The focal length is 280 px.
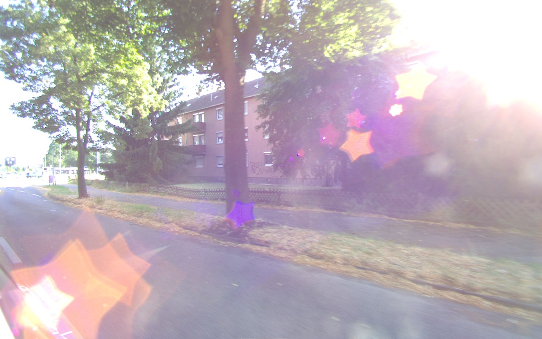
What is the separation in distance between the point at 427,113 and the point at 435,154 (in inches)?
54.5

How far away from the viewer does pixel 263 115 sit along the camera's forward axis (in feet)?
94.8

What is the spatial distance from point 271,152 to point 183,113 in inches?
998

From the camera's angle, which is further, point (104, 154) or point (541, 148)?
point (104, 154)

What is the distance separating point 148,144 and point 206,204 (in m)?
20.2

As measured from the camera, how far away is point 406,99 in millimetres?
10093

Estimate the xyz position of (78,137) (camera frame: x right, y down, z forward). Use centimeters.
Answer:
(-1024, -164, 1530)

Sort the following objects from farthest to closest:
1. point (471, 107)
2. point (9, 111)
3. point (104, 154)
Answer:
point (104, 154)
point (9, 111)
point (471, 107)

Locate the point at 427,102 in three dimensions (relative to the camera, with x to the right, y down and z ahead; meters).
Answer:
(5.42, -2.14, 9.48)

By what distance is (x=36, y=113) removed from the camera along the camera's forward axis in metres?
14.8

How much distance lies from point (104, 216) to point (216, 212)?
4.22 meters

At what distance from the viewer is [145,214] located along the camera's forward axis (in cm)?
962

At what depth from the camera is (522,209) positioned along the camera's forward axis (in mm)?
7552

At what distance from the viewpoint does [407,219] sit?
25.9ft

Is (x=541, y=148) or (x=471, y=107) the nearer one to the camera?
(x=541, y=148)

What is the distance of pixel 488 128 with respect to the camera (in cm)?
787

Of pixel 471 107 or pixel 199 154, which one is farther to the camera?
pixel 199 154

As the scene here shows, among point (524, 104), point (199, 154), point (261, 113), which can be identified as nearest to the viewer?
point (524, 104)

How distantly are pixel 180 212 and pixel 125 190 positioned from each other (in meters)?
13.1

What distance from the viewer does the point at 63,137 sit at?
16.3 m

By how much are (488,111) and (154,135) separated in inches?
1171

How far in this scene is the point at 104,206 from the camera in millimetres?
12431

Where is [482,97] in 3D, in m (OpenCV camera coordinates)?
(7.02, -2.26, 9.18)
